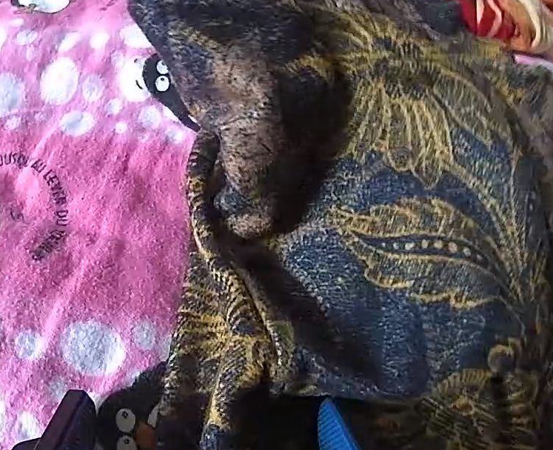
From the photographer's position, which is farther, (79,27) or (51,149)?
(79,27)

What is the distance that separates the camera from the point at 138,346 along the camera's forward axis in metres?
0.125

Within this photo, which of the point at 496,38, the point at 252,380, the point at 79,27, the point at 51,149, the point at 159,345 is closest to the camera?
the point at 252,380

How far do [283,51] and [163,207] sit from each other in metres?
0.067

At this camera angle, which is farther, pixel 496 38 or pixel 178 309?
pixel 496 38

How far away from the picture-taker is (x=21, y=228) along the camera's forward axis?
0.436 feet

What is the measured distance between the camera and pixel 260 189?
130mm

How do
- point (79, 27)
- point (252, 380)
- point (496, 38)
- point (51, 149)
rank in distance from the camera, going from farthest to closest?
point (496, 38) > point (79, 27) > point (51, 149) > point (252, 380)

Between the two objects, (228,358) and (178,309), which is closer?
(228,358)

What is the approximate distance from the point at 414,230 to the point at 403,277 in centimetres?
1.5

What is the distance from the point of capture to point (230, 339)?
4.45 inches

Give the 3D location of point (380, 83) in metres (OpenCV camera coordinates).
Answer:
(0.037, -0.049, 0.151)

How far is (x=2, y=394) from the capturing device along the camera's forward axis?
0.102m

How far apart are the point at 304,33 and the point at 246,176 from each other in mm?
59

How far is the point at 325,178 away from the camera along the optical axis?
141mm

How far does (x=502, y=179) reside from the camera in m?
0.137

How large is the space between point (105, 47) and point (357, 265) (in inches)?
5.47

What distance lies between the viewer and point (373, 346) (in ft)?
0.392

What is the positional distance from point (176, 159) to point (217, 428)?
0.103 metres

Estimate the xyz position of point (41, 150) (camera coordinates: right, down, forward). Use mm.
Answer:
(-86, -31, 153)

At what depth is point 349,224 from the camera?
0.135m

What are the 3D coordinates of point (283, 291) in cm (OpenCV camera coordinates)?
(0.2, 1.8, 12.5)

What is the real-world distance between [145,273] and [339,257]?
0.199 ft
